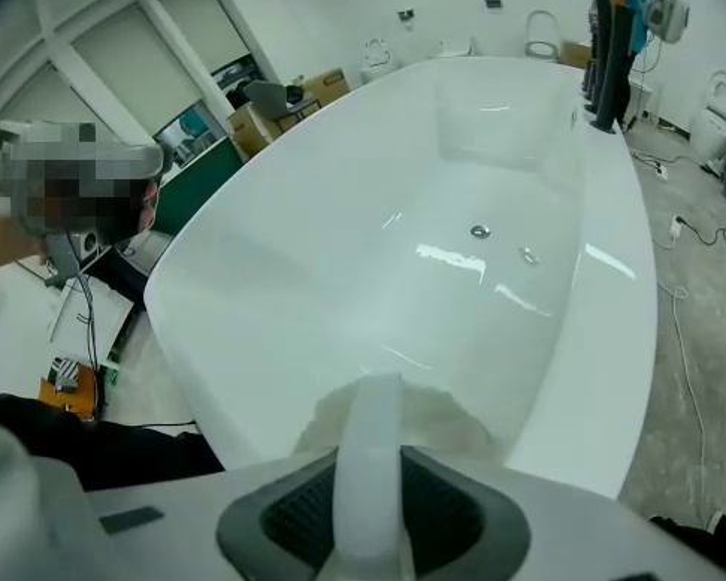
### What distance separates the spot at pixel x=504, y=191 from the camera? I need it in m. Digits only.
0.804

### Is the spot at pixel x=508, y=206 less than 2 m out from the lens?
Yes

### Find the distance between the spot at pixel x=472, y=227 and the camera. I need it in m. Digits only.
0.749

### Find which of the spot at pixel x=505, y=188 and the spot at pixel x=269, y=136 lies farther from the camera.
spot at pixel x=269, y=136

